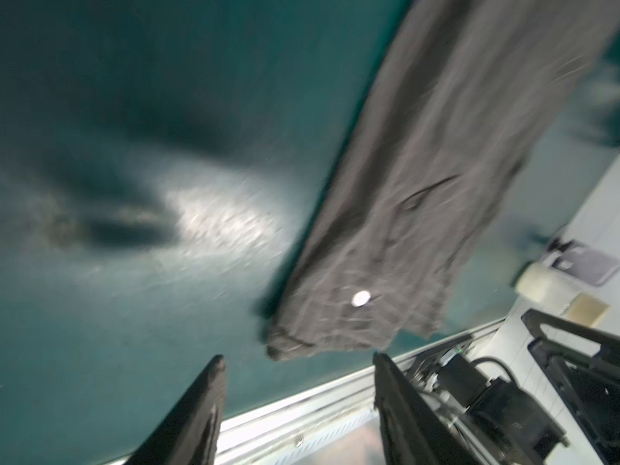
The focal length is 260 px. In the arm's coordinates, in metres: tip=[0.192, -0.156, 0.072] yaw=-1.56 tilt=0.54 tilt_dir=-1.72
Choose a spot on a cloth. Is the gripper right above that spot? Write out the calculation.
Cloth: at (483, 65)
Spot straight below the gripper: (235, 269)
Gap right in the picture ≈ 0.158 m
Gap up in the picture ≈ 0.089 m
Picture right, in the arm's axes = (cos(yaw), sin(yaw)) = (cos(-1.56), sin(-1.56)) = (0.011, -1.000)
Picture up, in the arm's axes = (-sin(yaw), cos(yaw)) = (1.000, 0.011)
Move = gap right × picture right + gap up × picture up = 0.158 × (0.011, -1.000) + 0.089 × (1.000, 0.011) = (0.091, -0.157) m
New position = tip + move = (0.192, -0.156) + (0.091, -0.157) = (0.283, -0.313) m
Length of the move = √(0.091² + (-0.157)²) = 0.181 m
Lined up (within 0.02 m)? 0.181 ≥ 0.02, so no
